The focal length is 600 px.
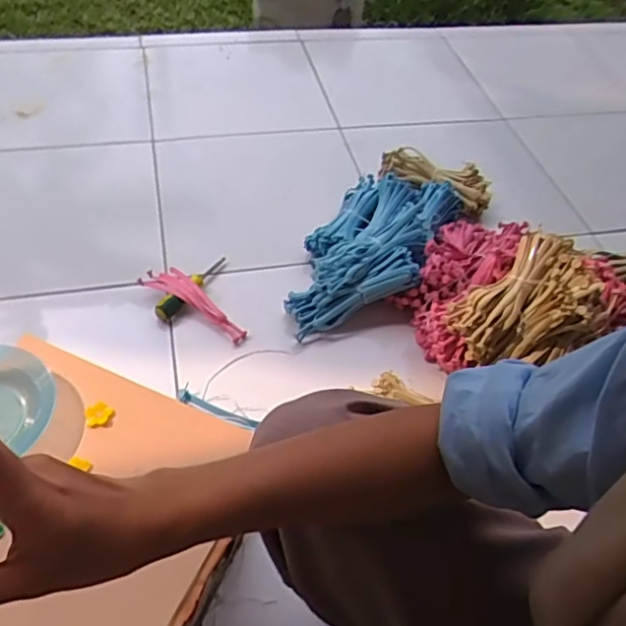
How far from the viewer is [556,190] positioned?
1.41m

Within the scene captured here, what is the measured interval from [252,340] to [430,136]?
26.16 inches

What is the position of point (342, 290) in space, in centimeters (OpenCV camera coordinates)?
(4.3, -3.3, 88.4)

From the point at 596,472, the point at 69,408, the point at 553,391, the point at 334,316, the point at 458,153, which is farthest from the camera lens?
the point at 458,153

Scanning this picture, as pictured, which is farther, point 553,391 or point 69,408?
point 69,408

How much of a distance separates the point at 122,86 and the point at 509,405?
1.42m

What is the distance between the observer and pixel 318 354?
895mm

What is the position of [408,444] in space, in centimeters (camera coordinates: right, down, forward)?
(5.9, 8.0, 36.5)

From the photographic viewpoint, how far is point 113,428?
53.0 cm

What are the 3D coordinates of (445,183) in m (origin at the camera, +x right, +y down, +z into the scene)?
(0.227, -0.222, 1.027)

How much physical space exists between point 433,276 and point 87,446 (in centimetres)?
55.0

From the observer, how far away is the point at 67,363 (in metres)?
0.56

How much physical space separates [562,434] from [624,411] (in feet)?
0.16

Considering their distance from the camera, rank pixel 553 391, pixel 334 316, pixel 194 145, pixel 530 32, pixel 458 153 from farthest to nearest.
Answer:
pixel 530 32, pixel 458 153, pixel 194 145, pixel 334 316, pixel 553 391

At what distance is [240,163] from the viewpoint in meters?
1.26

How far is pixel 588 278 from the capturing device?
0.76 metres

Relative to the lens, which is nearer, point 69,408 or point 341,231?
point 69,408

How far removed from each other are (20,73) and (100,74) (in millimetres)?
182

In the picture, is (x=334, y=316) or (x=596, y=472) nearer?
(x=596, y=472)

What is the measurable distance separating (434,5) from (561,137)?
0.84 meters

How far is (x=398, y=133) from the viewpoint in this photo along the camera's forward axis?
1257 mm

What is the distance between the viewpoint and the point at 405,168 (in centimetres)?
109.2

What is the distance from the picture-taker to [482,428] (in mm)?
338
